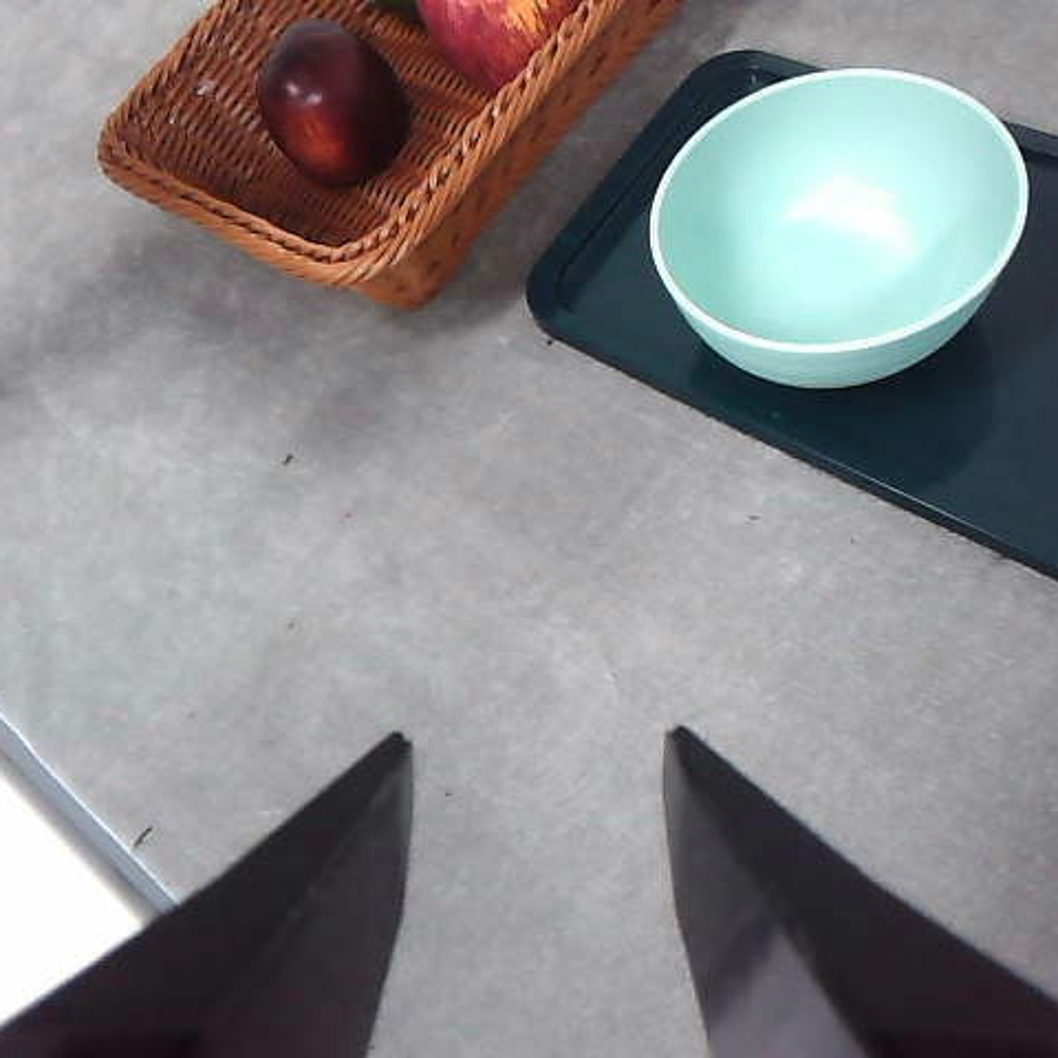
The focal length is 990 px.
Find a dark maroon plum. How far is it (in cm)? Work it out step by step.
Pixel: (333, 104)
Edge pixels: (283, 152), (379, 55)
Size in the image = √((379 − 283)² + (152 − 55)²) = 136 px
Actual size ≈ 6.0 cm
Distance = focal length × actual size / size in the image = 990 × 6.0 / 136 = 43.7 cm
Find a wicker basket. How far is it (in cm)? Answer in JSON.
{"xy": [241, 186], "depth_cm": 49.7}
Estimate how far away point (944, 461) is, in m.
0.340
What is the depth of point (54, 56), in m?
0.614
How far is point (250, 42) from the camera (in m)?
0.491
